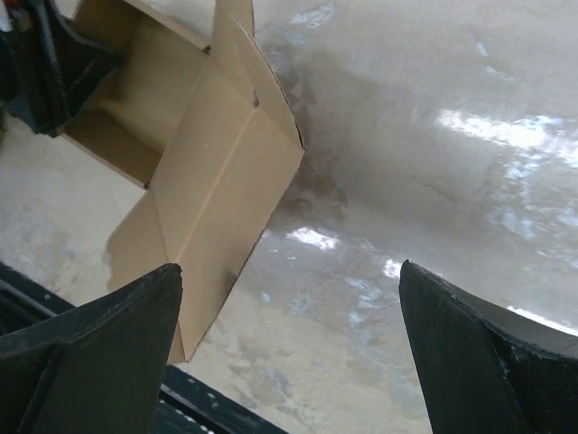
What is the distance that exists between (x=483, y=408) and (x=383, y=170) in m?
0.21

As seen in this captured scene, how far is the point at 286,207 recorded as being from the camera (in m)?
0.31

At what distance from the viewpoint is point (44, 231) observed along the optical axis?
441 mm

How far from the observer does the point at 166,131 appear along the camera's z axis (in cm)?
34.8

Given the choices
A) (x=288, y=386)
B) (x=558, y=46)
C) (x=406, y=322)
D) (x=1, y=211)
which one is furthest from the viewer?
(x=1, y=211)

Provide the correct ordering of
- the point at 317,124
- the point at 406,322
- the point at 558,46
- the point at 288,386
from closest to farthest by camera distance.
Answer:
the point at 406,322 → the point at 558,46 → the point at 317,124 → the point at 288,386

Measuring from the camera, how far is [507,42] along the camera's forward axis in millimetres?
235

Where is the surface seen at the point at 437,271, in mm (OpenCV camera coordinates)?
(101, 37, 267)

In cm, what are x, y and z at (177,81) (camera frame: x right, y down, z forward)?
(-9.5, -11.5, 33.4)

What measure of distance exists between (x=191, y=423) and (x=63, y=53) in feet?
1.09

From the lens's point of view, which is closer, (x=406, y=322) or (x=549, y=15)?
(x=406, y=322)

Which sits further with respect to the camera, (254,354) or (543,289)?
(254,354)

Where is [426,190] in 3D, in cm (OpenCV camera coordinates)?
(9.3, -1.8, 26.5)

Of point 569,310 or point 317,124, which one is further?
point 317,124

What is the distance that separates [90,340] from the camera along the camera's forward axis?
0.268 feet

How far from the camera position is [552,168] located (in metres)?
0.23

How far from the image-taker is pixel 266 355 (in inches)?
13.12

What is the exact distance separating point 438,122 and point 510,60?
53 millimetres

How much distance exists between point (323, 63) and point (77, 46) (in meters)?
0.17

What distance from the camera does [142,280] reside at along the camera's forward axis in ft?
0.39

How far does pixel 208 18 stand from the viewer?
1.055 ft

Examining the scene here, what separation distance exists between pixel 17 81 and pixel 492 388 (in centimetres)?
27.1

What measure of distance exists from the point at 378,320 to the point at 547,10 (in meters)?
0.22
